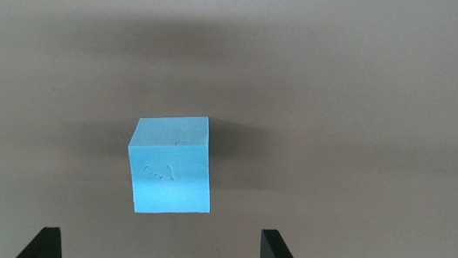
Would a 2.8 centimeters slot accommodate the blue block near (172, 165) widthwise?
No.

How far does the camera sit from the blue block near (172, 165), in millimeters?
243

